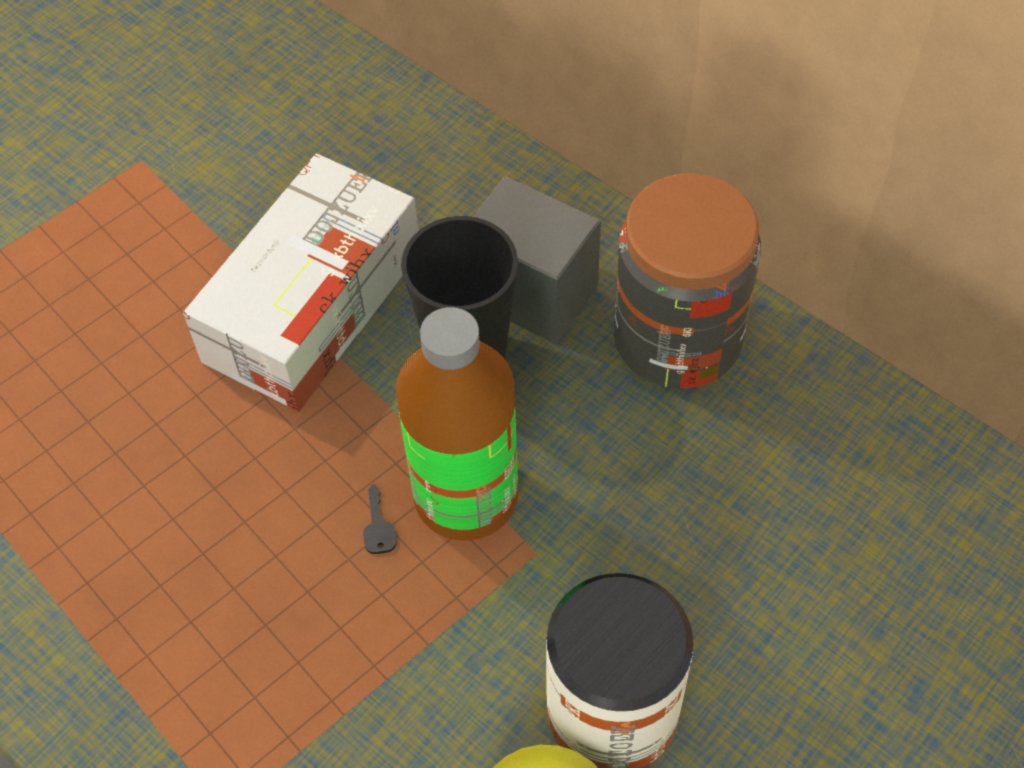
Operator: Say how far the box located at <303, 282> is from the spot at pixel <694, 623>. I need it in cm. No need to be exact.
Robot: 32
Operator: Say how far the key located at <378, 527> is from the spot at pixel <803, 582>. I need it in cm. No need to be exact.
Robot: 26
Operator: Say how far the jar located at <685, 279> is from the bottle located at <459, 428>. I need it in cm. No need to be exact.
Robot: 16
Operator: Say how far the spot at pixel <466, 21> is from the spot at pixel <149, 234>. I need it in cm. No need to be exact.
Robot: 45
Operator: Say how far the spot at pixel <862, 532> is from the spot at pixel <466, 109>. I need it in cm. No need to be exact.
Robot: 42
